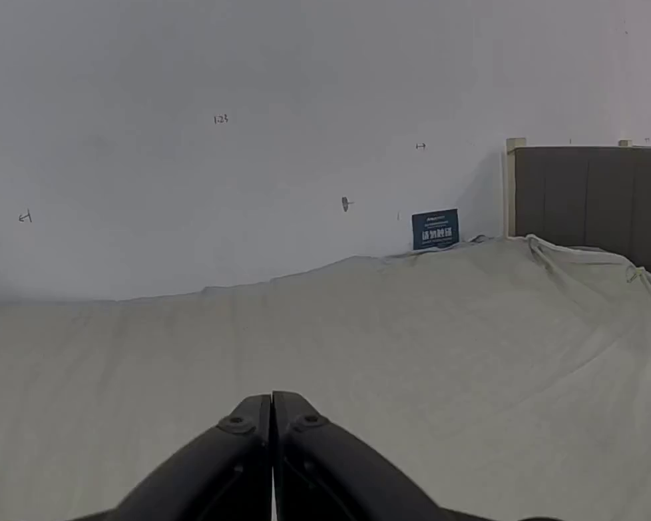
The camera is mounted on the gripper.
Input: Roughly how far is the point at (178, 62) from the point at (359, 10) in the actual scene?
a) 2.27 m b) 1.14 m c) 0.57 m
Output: c
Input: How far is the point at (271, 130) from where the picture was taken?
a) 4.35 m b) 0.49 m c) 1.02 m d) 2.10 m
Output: c
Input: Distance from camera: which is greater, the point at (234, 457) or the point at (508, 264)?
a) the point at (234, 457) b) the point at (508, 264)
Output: b
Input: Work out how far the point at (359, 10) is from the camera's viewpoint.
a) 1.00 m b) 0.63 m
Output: a
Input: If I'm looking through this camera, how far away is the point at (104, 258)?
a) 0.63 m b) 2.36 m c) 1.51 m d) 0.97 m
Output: d
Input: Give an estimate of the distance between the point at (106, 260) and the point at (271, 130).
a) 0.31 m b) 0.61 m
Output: b
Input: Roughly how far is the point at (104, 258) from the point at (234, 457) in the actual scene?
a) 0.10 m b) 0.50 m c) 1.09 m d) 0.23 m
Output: c
